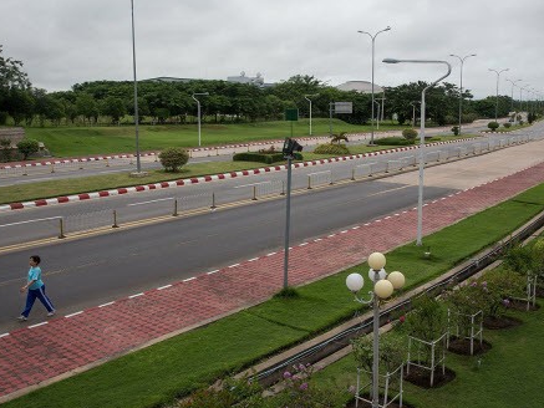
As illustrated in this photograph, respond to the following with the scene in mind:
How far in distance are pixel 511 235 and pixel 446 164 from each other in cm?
2286

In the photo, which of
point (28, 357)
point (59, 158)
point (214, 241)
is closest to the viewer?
point (28, 357)

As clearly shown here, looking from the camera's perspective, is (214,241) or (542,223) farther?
(542,223)

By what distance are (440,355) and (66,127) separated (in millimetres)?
57266

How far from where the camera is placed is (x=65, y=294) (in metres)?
13.1

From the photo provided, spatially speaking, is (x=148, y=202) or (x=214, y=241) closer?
(x=214, y=241)

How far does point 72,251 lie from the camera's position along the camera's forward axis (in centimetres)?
1672

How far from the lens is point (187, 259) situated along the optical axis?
52.5 ft

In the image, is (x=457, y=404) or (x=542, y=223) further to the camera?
(x=542, y=223)

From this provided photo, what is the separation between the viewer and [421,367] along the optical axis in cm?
943

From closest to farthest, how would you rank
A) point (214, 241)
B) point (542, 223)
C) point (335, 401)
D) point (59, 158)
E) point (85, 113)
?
point (335, 401), point (214, 241), point (542, 223), point (59, 158), point (85, 113)

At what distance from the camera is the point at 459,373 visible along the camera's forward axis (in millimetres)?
9501

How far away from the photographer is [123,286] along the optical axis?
13.6 m

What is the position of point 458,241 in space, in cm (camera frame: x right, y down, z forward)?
(598, 121, 1751)

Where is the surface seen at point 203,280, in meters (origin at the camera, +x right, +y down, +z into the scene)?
(-1.71, 1.92, 14.03)

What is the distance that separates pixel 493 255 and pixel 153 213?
1292 centimetres

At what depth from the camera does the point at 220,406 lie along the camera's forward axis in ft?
20.4

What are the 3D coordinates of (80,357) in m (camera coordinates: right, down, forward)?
(-3.35, 2.69, 9.86)

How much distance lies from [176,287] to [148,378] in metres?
4.52

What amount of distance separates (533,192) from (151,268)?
20.6 meters

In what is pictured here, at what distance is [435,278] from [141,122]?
63335mm

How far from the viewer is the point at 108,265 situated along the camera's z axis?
50.3 ft

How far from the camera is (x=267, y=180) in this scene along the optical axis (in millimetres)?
31475
